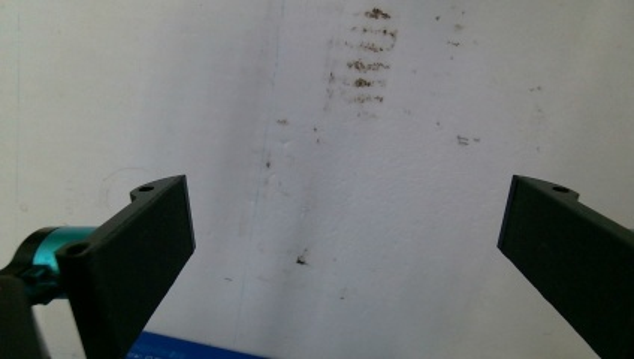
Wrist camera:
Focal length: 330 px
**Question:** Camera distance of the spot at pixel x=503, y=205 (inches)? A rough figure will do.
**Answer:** 9 inches

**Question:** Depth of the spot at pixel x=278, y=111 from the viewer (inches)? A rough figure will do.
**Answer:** 9 inches

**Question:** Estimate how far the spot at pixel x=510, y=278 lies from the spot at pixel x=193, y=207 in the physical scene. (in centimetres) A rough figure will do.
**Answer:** 24 centimetres

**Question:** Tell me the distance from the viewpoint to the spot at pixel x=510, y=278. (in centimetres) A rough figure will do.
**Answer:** 24 centimetres

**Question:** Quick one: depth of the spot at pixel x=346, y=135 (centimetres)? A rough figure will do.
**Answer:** 23 centimetres

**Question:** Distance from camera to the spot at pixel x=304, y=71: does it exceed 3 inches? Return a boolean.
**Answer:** true

